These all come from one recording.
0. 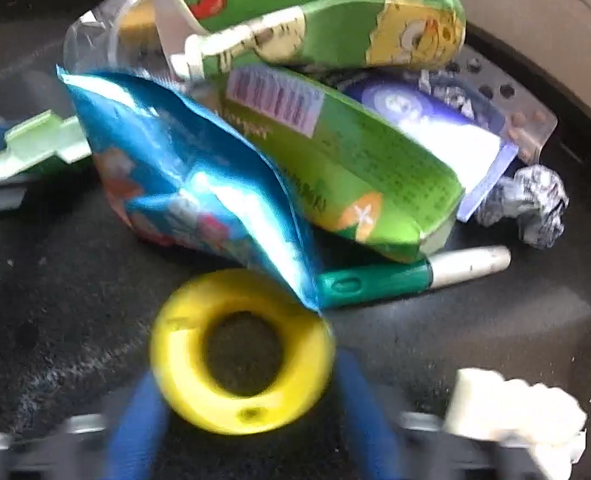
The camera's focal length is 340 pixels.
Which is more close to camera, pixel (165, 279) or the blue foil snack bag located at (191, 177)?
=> That would be the blue foil snack bag located at (191, 177).
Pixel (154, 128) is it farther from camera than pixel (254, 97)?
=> no
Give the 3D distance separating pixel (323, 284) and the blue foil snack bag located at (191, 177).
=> Straight line: 0.062 m.
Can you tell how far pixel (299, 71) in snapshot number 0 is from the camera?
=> I'd say 0.118 m.
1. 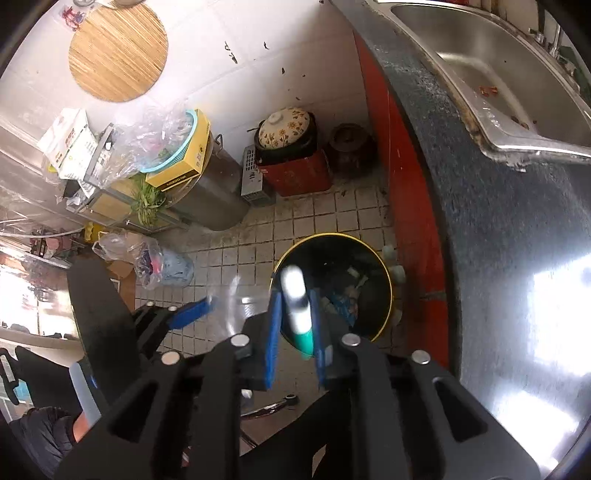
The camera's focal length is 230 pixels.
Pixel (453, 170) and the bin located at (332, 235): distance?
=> My estimate is 0.307 m.
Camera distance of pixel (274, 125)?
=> Maybe 0.786 m.
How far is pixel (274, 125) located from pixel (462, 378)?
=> About 0.894 m apart.
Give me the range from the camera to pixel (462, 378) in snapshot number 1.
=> Somewhere near 0.103 m.
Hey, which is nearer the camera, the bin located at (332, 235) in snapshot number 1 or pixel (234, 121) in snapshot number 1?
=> The closer one is the bin located at (332, 235) in snapshot number 1.
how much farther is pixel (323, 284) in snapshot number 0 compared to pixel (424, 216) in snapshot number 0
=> Around 0.025 m deeper.
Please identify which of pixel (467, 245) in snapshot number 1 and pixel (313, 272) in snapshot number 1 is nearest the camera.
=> Pixel (467, 245) in snapshot number 1, by the look of it.
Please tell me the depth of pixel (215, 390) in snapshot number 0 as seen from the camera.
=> Around 0.101 m.
